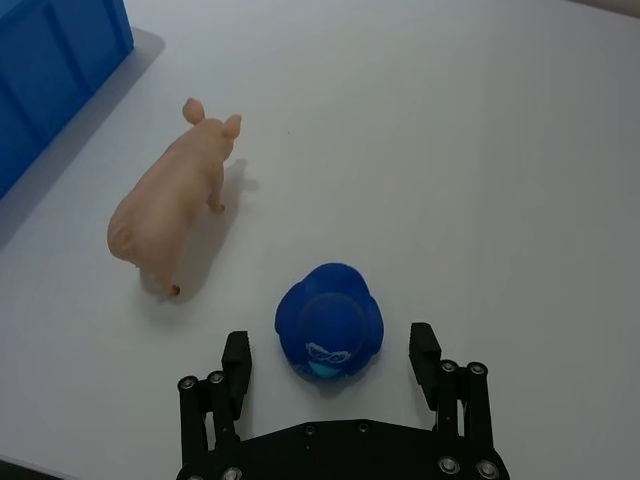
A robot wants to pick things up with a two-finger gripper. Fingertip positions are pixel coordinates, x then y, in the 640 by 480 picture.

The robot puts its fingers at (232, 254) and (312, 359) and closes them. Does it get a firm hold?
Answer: No

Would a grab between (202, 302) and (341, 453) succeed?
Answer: No

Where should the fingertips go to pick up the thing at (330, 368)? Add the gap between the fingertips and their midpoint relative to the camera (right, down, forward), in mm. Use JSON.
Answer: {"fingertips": [[259, 293], [400, 361]], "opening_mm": 71, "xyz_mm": [5, 39, 180]}

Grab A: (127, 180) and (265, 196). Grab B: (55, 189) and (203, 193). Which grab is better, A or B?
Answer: A

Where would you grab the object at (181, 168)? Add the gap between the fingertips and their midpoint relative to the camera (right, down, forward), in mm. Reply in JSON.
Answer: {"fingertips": [[127, 173], [264, 209]], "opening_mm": 73, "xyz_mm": [-62, -25, 202]}

